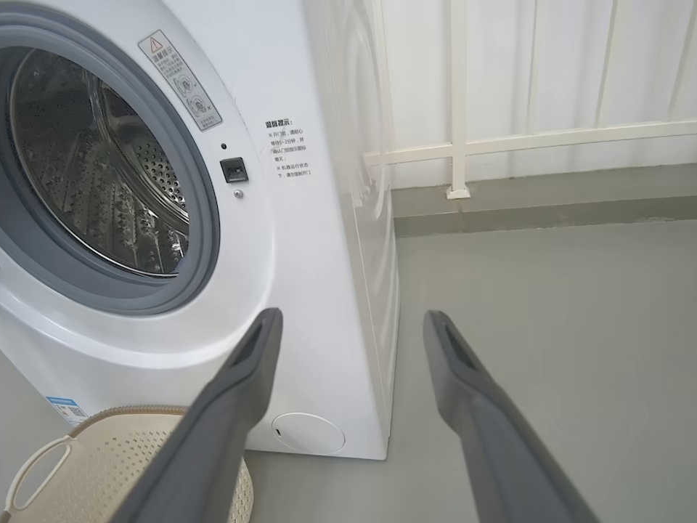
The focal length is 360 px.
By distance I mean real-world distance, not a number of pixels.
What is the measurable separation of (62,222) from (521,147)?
3.365ft

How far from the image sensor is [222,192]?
33.2 centimetres

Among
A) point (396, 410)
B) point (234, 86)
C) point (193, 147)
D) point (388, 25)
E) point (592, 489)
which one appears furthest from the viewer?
point (388, 25)

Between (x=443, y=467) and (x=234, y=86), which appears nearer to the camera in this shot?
(x=234, y=86)

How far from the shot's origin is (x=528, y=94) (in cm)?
90.4

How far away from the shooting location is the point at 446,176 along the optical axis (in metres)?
1.075

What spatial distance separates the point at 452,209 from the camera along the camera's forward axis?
3.275ft

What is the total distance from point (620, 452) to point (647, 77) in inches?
34.84

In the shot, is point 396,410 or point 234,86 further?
point 396,410

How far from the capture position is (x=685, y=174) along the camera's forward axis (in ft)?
3.080

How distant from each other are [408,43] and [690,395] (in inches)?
35.44

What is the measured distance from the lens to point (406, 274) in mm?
916

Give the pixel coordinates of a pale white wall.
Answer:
[596, 56]

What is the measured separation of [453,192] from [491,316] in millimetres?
447

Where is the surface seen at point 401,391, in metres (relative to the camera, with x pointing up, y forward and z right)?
(-0.226, 0.617, 0.092)

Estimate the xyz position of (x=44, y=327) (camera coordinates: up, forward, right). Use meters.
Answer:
(-0.093, 0.473, -0.422)

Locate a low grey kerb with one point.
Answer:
(602,192)

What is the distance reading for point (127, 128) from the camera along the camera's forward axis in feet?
2.158

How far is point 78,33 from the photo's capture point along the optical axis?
0.885 feet

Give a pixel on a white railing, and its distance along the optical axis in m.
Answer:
(567,136), 0.930 m
